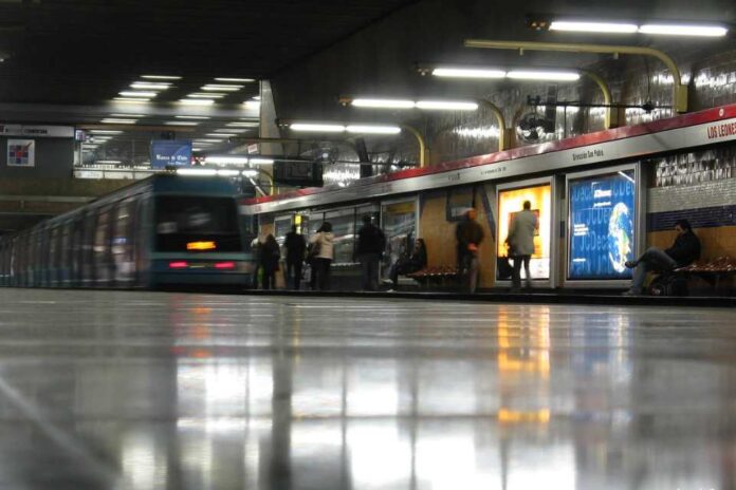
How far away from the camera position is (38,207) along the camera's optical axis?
50.1 meters

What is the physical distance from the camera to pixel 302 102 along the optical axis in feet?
119

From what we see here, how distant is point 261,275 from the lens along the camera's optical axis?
105ft

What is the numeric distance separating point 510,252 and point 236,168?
1516cm

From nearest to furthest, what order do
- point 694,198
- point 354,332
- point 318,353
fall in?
point 318,353, point 354,332, point 694,198

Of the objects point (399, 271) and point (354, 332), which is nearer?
point (354, 332)

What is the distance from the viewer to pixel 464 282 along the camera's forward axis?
76.0ft

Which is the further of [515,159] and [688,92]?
[515,159]

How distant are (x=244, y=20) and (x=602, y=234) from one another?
43.3ft

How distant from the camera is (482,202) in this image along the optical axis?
2516 centimetres

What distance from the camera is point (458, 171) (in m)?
25.1

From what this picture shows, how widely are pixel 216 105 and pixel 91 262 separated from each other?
67.1 feet

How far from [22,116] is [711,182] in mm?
37490

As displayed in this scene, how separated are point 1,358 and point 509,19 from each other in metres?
22.8

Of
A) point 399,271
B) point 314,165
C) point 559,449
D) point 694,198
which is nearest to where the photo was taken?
point 559,449

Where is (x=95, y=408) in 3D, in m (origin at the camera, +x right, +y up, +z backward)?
(-0.30, -0.18, -1.24)

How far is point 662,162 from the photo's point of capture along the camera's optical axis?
61.9 feet

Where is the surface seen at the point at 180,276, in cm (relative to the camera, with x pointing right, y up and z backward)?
(-379, -63, -2244)

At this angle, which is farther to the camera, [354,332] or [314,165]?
[314,165]

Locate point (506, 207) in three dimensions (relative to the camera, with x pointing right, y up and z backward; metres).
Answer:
(3.01, 0.82, -24.22)

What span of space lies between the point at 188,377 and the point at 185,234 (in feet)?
70.3

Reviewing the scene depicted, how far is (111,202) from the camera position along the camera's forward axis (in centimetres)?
2539

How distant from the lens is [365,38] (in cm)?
3138
